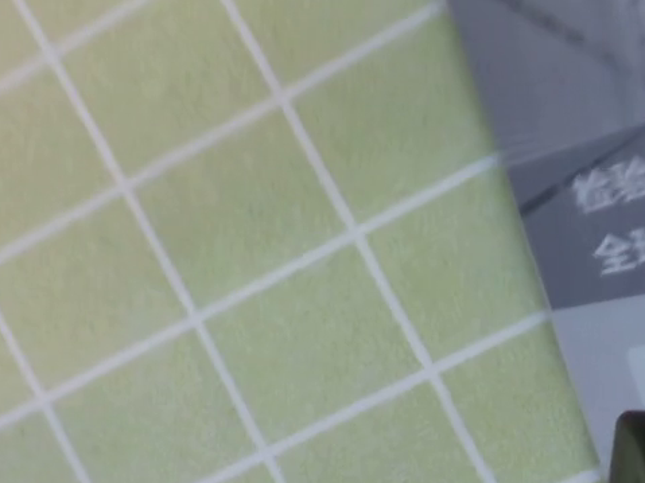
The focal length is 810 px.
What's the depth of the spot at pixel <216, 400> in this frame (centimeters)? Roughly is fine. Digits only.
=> 24
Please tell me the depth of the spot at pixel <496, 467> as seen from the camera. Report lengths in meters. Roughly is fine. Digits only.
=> 0.23
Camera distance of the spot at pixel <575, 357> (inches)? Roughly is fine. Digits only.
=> 9
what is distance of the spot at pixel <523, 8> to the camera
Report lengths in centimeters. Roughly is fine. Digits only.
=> 23
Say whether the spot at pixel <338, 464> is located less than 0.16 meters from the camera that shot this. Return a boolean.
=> false
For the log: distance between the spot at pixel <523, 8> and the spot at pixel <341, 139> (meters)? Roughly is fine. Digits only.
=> 0.06
